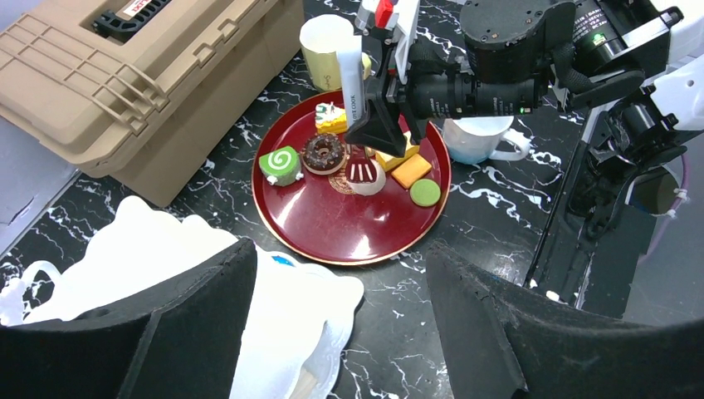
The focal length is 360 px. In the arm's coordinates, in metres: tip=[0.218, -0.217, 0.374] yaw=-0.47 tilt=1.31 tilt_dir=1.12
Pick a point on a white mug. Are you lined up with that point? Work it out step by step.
White mug: pixel (472, 135)
Where the gripper would land if it went straight down: (354, 330)
Error right in the picture ≈ 0.164 m
Error up in the picture ≈ 0.244 m
Picture right, in the arm's axes = (cos(yaw), sin(yaw)) = (cos(-0.47), sin(-0.47)) = (0.892, -0.453)
Picture up, in the arm's axes = (-sin(yaw), cos(yaw)) = (0.453, 0.892)
Move = error right · picture right + error up · picture up = 0.164 · (0.892, -0.453) + 0.244 · (0.453, 0.892) = (0.257, 0.143) m
Target = tip + move = (0.218, -0.217) + (0.257, 0.143) = (0.475, -0.074) m
Distance to move = √(0.257² + 0.143²) = 0.294 m
Lined up (within 0.02 m)? 0.294 ≥ 0.02, so no
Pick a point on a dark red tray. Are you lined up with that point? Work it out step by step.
Dark red tray: pixel (345, 229)
Where the gripper would land if it went straight down: (354, 330)
Error right in the picture ≈ -0.012 m
Error up in the picture ≈ 0.143 m
Picture right, in the arm's axes = (cos(yaw), sin(yaw)) = (cos(-0.47), sin(-0.47)) = (0.892, -0.453)
Picture up, in the arm's axes = (-sin(yaw), cos(yaw)) = (0.453, 0.892)
Move = error right · picture right + error up · picture up = -0.012 · (0.892, -0.453) + 0.143 · (0.453, 0.892) = (0.054, 0.133) m
Target = tip + move = (0.218, -0.217) + (0.054, 0.133) = (0.272, -0.084) m
Distance to move = √(0.054² + 0.133²) = 0.144 m
Lined up (within 0.02 m)? 0.144 ≥ 0.02, so no
